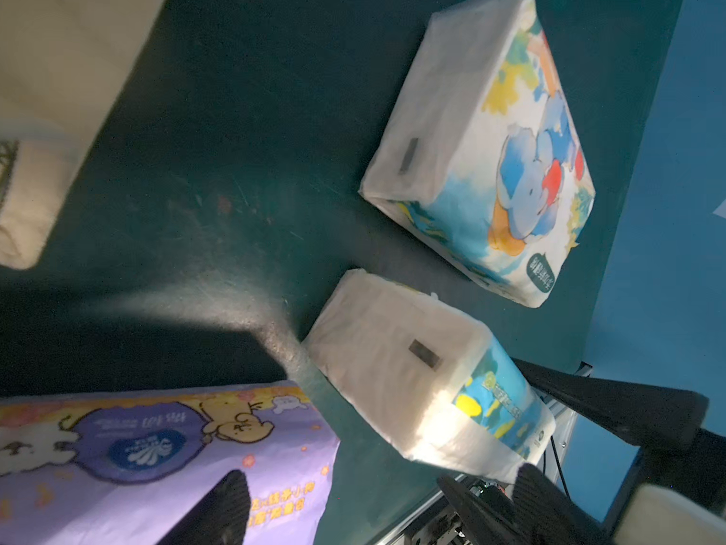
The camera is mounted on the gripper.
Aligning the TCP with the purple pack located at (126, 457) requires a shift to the left.
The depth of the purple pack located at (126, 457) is 10.3 centimeters.
